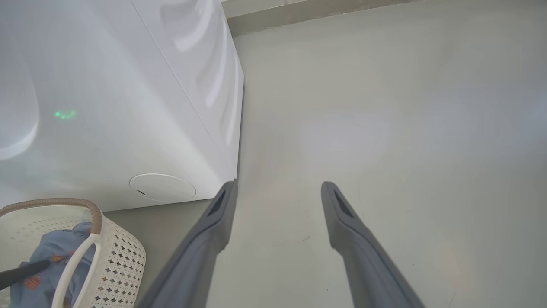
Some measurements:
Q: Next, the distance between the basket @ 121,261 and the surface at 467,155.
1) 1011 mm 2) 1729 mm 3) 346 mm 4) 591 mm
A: 4
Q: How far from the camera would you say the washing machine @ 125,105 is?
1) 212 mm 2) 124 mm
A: 1
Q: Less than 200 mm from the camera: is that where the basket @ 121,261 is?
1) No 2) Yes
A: 1
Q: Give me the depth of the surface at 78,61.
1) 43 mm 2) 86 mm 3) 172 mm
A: 3
